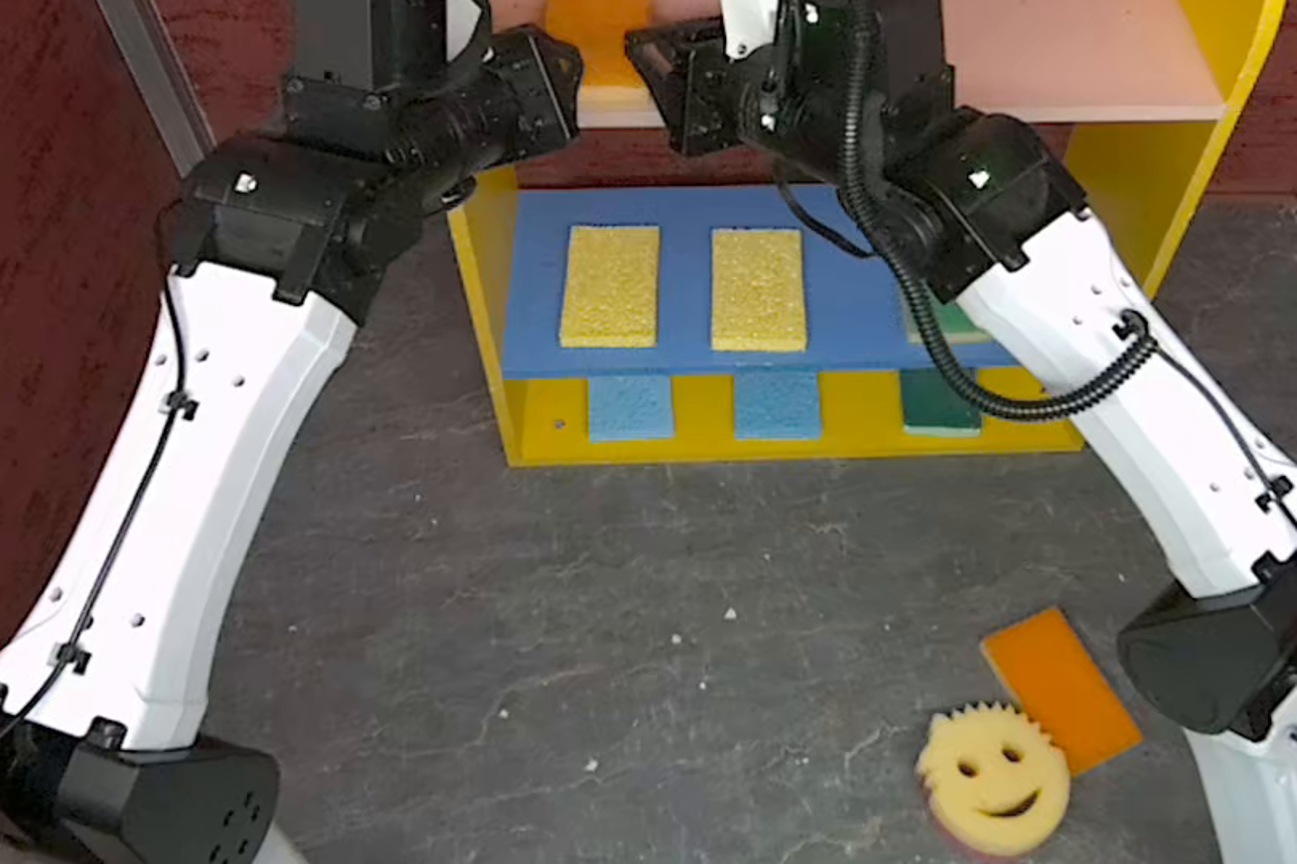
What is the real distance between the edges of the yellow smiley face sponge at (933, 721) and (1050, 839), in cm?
10.8
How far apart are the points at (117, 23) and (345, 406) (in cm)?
41.3
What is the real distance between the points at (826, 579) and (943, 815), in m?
0.21
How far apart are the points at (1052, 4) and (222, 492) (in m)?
0.61
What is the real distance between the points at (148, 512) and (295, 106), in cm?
18.5
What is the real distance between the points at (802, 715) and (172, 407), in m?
0.59
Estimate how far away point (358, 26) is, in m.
0.49
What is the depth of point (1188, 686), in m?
0.56
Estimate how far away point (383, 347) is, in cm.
111.2
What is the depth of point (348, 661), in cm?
91.2
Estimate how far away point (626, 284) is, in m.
0.96
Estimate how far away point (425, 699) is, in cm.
89.0
